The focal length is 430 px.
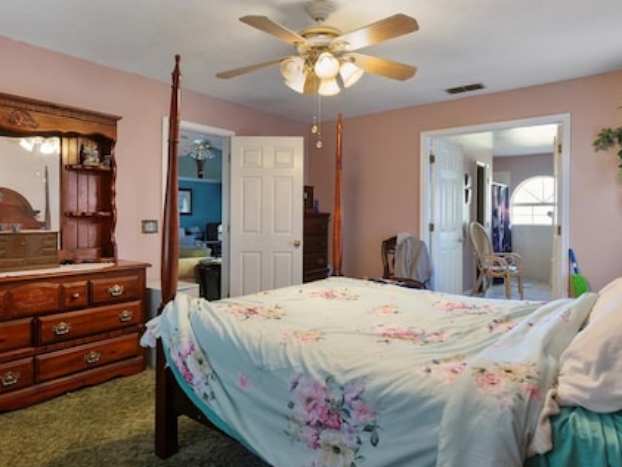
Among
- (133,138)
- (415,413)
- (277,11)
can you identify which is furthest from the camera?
(133,138)

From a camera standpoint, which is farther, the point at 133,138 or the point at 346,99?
the point at 346,99

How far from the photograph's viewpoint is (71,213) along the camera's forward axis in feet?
10.4

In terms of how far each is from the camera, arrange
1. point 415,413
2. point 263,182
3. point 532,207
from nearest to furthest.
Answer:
1. point 415,413
2. point 263,182
3. point 532,207

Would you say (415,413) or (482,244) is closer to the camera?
(415,413)

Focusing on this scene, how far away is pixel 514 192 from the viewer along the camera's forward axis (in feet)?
28.3

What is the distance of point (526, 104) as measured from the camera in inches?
162

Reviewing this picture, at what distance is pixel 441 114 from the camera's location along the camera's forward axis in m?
4.63

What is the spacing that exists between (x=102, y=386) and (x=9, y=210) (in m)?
1.38

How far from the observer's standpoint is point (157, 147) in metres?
3.82

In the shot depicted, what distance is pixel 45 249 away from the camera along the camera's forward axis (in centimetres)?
290

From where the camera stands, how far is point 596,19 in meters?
2.72

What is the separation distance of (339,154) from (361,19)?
1.27 metres

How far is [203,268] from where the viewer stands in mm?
5384

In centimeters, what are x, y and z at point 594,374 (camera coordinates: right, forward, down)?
(73, 116, 36)

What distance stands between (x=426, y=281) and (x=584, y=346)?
3570mm

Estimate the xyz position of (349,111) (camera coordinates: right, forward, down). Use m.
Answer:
(0.44, 5.04, -1.43)

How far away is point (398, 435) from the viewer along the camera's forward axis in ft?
4.19

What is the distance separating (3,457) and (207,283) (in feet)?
11.1

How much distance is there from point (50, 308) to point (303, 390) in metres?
2.05

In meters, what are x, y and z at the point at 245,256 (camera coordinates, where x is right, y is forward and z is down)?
(-0.69, 4.46, 0.24)

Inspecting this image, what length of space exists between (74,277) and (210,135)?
2.23 m

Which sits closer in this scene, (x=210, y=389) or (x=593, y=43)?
(x=210, y=389)
